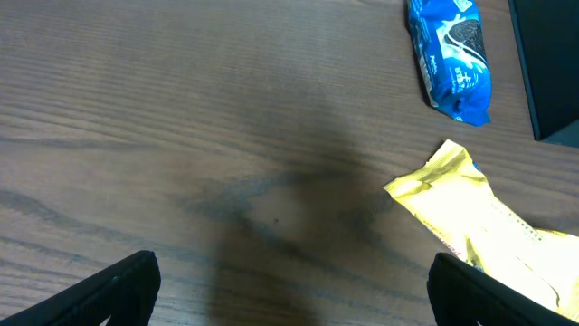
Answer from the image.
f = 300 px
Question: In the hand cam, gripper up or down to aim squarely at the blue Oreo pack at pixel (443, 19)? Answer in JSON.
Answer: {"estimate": "up"}

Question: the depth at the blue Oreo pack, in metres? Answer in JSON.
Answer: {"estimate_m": 0.236}

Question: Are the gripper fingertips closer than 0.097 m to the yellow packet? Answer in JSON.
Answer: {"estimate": false}

